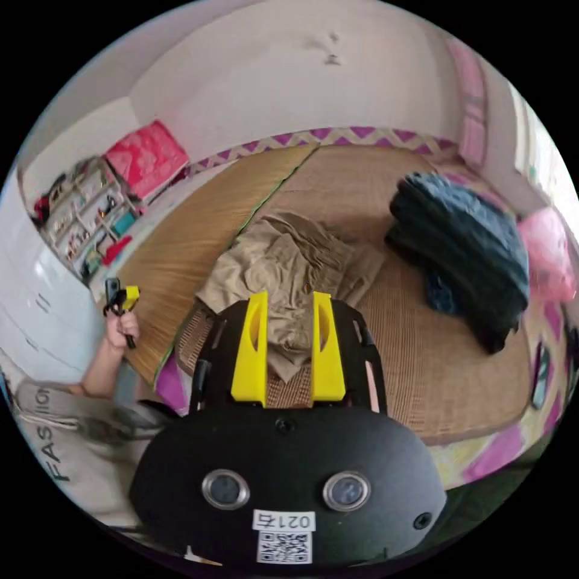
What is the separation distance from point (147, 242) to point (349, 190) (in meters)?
1.615

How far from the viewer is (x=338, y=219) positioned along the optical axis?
0.662m

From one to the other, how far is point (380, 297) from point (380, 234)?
27.7cm

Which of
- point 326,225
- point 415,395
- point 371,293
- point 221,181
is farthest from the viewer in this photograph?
point 221,181

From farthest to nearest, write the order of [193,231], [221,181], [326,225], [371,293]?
[221,181]
[193,231]
[326,225]
[371,293]

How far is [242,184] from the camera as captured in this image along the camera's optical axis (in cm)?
116.9

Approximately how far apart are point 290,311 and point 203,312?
12.06 inches

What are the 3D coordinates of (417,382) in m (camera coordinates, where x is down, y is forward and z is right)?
(0.206, 0.302, 0.295)

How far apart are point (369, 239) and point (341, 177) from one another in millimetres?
636

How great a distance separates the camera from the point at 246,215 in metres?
0.833

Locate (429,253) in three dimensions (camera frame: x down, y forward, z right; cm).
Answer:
(-11.6, 37.2, 38.3)

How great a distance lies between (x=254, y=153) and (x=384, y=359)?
2.776 metres

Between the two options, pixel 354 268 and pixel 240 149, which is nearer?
pixel 354 268

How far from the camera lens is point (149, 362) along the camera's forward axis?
45.7 centimetres

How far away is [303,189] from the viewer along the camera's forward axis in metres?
0.881

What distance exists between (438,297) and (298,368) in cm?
43.2

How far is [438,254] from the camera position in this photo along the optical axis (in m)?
0.351

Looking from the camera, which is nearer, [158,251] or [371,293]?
[371,293]

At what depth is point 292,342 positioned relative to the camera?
0.418 metres

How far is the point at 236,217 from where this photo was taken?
2.790ft

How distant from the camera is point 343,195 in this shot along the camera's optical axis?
0.768m

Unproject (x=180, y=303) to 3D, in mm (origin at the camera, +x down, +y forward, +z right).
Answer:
(35, 580, -433)

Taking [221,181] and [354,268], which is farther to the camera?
[221,181]
